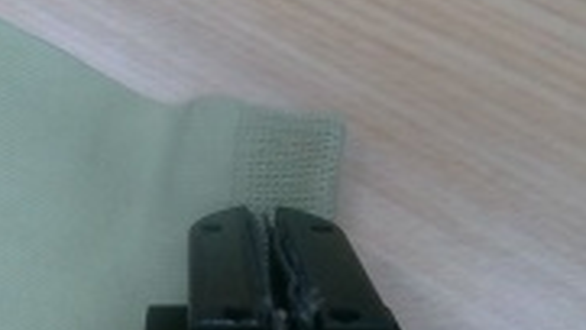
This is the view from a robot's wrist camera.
[request] How far is the spot at (490, 234) from me, looking through this camera (centimetres)?
[reply] 12.7
[request] i need the depth for the spot at (526, 321)
[centimetres]
[reply] 12.2
[request] Could you tell me how far apart the spot at (464, 63) and the spot at (95, 244) really are (centimetres)?
[reply] 8.1
[request] How far is the spot at (215, 92) to the spot at (487, 299) (centimetres)?
[reply] 5.9
[request] Quick one: the spot at (95, 244) nearer the lens than the spot at (464, 63)? Reply YES or NO.
[reply] YES
[request] Range to the spot at (487, 299) (centimetres)?
[reply] 12.2
[request] Looking at this photo, what's the depth of the spot at (215, 92) (centimetres)?
[reply] 12.9
[request] depth of the spot at (555, 224)
[centimetres]
[reply] 13.0
